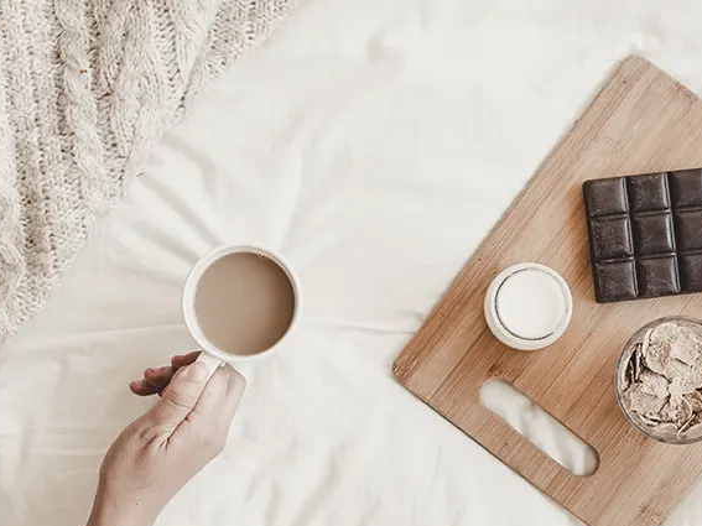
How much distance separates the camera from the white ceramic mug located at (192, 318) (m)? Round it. Its depth is about 0.94 m.
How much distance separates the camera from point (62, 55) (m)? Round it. Its depth is about 0.98 m.
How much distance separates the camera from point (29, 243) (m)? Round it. Its depth is about 0.98 m.
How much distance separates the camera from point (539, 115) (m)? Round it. Its depth is about 1.03 m.
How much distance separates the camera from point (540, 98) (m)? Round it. Its depth is about 1.04 m.
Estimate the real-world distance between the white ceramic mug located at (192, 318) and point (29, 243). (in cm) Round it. Estimated: 14 cm.
